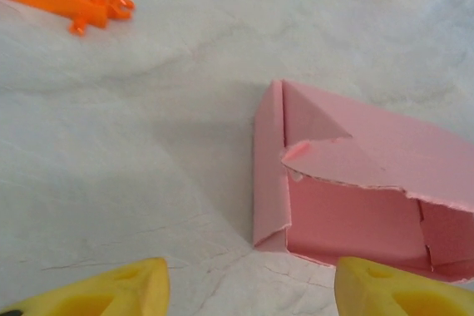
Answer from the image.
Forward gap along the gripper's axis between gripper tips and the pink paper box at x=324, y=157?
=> Roughly 40 millimeters.
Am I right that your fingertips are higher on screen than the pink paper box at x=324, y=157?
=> No.
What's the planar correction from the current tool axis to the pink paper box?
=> Right: 27 millimeters, then up: 18 millimeters.
